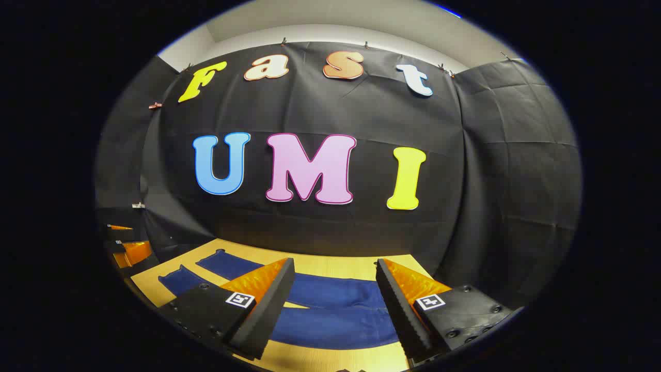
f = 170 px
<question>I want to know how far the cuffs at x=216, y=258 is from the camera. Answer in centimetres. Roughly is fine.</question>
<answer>About 53 cm</answer>
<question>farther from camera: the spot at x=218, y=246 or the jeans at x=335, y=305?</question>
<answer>The spot at x=218, y=246</answer>
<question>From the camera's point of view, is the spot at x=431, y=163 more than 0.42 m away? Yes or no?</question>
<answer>Yes</answer>
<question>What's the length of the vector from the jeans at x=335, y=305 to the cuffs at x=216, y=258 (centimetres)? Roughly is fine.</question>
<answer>About 53 cm</answer>
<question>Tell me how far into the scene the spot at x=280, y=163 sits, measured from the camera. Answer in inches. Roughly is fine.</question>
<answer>About 25 in</answer>
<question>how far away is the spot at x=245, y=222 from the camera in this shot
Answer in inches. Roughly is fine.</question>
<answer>About 26 in</answer>
